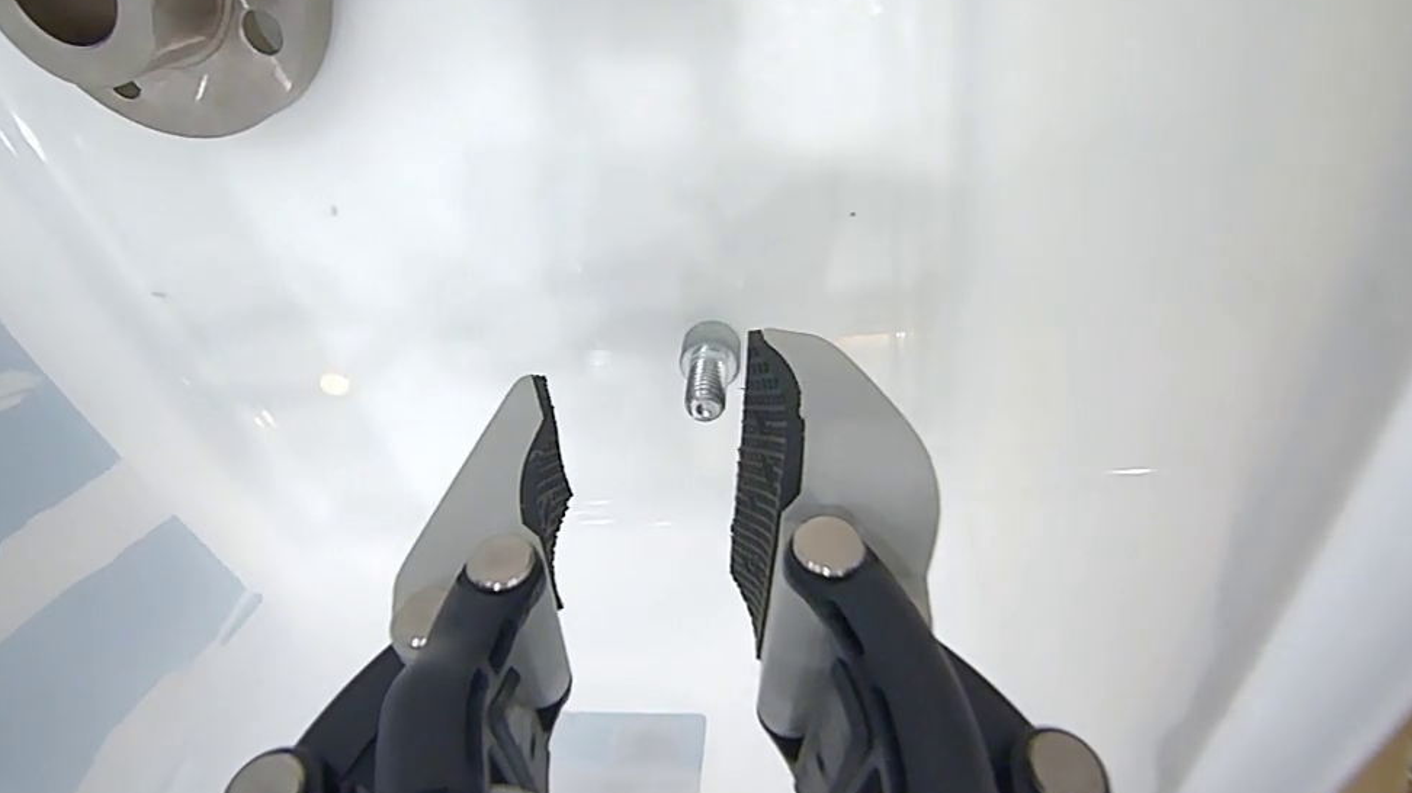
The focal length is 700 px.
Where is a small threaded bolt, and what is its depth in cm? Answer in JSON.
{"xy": [712, 347], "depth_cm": 14.7}
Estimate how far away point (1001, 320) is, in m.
0.14
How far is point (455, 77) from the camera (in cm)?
11.8
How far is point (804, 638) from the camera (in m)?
0.08
